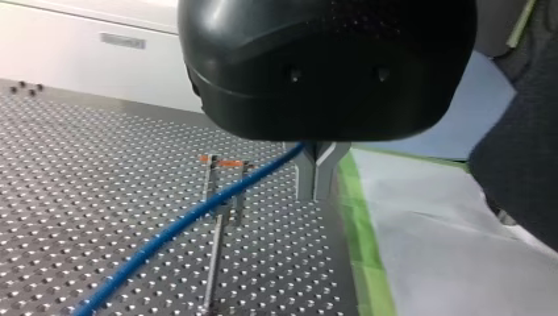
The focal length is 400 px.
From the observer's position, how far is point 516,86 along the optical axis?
1.050m

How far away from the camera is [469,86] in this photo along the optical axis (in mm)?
1037

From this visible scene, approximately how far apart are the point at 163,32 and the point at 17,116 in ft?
1.936

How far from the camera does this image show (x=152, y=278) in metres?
0.397

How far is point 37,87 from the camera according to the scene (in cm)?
71.7

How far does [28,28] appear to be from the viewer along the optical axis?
3.585ft

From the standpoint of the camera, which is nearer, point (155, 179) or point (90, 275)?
point (90, 275)

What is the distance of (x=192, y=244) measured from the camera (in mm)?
450

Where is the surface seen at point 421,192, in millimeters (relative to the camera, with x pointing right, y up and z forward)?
(235, -38, 681)

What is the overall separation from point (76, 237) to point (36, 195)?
3.64 inches

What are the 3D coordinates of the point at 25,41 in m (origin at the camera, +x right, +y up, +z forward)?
(-0.714, 0.357, 1.108)

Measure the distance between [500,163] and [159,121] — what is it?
62.4 cm

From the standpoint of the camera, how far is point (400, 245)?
534 millimetres

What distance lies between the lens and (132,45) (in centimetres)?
113.0

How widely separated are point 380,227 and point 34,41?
1083 mm

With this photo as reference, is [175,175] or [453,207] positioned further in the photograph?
[453,207]

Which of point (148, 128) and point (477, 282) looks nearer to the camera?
point (477, 282)

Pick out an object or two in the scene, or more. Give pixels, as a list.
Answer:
- orange-marked clip (223,163)
- cable (198,213)
